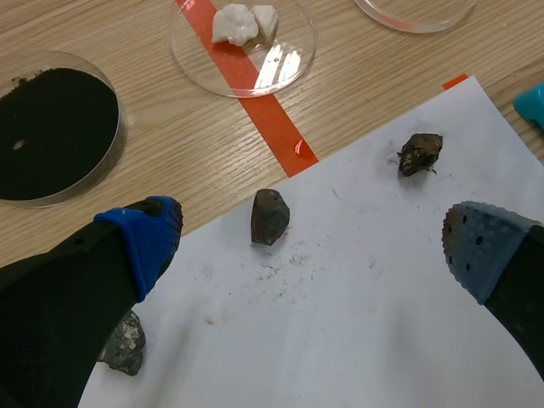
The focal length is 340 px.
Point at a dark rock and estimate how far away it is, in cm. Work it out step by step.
Position in the image: (270, 217)
Endpoints: (270, 189), (270, 245)
Span in pixels = 245 - 189 = 56 px
Real span ~ 2.8 cm
Depth = focal length * real span / span in pixels = 340 * 2.8 / 56 = 17.0 cm
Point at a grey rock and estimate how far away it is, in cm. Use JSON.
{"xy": [126, 344], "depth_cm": 14.3}
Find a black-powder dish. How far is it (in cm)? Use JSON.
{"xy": [55, 127], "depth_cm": 18.5}
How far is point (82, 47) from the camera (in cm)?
20.3
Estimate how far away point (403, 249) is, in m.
0.179
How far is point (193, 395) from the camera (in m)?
0.154
